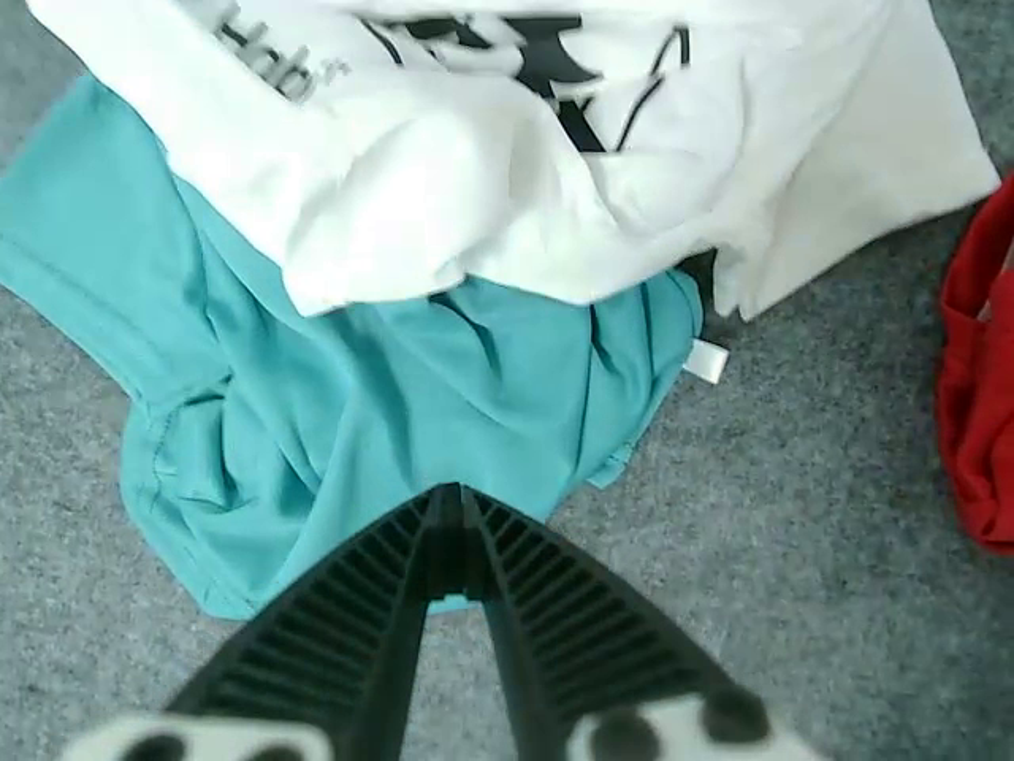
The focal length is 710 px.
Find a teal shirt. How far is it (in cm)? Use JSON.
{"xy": [398, 398], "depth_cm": 24.3}
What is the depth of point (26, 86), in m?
0.27
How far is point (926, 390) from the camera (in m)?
0.24
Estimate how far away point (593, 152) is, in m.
0.22
